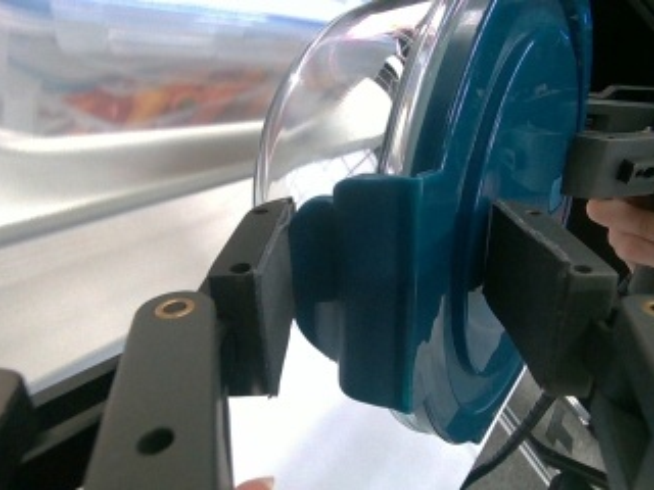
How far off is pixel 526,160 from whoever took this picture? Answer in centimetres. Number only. 15
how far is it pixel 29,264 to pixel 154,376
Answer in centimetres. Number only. 32
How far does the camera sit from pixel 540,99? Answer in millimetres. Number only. 137
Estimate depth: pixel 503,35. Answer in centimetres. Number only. 10
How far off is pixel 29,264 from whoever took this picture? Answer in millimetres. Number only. 326
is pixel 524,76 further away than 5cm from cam yes
